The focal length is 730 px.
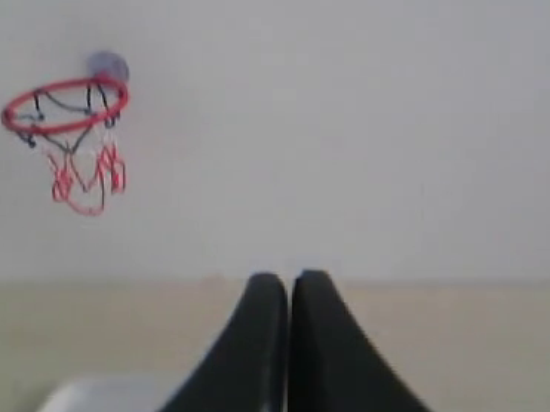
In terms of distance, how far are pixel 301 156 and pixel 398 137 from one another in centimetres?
9.0

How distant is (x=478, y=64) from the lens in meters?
0.60

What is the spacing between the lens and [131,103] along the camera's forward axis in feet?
2.21

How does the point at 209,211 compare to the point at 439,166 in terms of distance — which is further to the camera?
the point at 209,211

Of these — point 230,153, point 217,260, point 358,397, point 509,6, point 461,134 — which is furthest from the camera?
point 217,260

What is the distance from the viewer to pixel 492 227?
0.66 m

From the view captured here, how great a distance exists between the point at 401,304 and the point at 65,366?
29.8 centimetres

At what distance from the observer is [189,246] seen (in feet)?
2.41

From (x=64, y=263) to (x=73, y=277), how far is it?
0.02 m

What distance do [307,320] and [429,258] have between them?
0.61m

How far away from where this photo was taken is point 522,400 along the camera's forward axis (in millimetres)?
548

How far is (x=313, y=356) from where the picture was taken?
0.09m

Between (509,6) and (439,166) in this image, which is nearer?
(509,6)

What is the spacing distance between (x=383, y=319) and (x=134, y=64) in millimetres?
319

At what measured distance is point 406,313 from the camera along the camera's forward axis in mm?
664

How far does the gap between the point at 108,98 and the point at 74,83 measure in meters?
0.04

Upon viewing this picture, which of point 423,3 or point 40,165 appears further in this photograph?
point 40,165

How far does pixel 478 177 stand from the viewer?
2.111 feet

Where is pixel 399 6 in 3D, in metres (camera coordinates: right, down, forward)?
(0.103, -0.165, 0.589)

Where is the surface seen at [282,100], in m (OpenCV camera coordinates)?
(0.007, -0.095, 0.646)

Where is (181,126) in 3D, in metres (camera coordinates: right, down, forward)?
(-0.087, -0.074, 0.677)

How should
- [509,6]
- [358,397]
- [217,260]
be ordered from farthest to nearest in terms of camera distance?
[217,260], [509,6], [358,397]

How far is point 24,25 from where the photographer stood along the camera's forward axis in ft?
2.17
